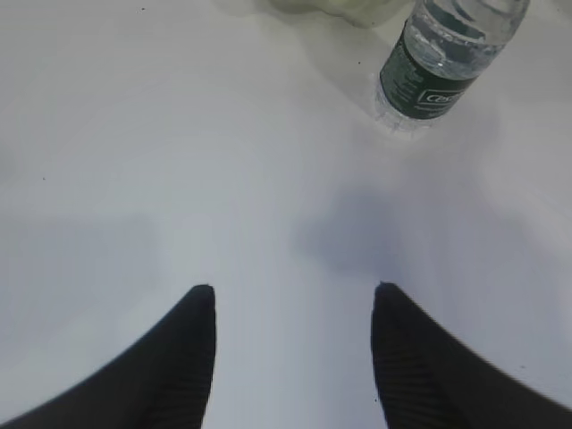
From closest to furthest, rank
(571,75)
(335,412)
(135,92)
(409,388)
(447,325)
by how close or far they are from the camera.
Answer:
1. (409,388)
2. (335,412)
3. (447,325)
4. (135,92)
5. (571,75)

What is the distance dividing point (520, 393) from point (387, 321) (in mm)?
36

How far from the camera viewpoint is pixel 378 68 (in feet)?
1.23

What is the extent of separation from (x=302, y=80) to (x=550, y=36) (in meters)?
0.23

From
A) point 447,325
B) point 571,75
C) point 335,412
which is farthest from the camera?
point 571,75

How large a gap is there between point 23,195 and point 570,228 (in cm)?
40.7

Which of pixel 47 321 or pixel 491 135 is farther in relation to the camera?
pixel 491 135

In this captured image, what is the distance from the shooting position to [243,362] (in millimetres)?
294

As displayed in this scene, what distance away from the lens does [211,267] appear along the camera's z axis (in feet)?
1.02

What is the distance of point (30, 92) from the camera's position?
34.0 centimetres

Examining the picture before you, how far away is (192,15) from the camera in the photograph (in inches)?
14.73

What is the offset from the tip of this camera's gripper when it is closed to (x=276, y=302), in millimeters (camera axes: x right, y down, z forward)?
(-9, 40, 187)

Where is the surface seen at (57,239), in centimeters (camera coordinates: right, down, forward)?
(-15.9, 2.7, 30.8)

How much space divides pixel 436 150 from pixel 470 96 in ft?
0.20

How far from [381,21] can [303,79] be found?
93 mm

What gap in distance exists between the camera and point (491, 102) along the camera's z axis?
0.37 metres

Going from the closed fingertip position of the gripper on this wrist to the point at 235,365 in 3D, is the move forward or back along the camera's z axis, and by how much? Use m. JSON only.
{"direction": "forward", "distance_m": 0.173}

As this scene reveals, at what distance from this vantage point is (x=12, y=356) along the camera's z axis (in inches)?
11.22

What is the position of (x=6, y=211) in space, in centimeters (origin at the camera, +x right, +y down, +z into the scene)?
(-19.6, 0.8, 31.2)

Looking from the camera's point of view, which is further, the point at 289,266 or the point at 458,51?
the point at 289,266

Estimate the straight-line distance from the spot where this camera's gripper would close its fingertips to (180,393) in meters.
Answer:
0.04

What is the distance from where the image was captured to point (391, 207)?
335 millimetres

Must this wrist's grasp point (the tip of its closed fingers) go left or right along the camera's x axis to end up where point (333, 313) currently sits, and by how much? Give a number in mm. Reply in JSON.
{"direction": "right", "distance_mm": 31}

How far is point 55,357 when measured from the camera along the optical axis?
0.29 meters

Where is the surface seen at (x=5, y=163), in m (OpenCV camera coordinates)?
(-0.203, -0.027, 0.322)

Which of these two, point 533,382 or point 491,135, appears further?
point 491,135

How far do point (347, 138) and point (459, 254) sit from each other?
122mm
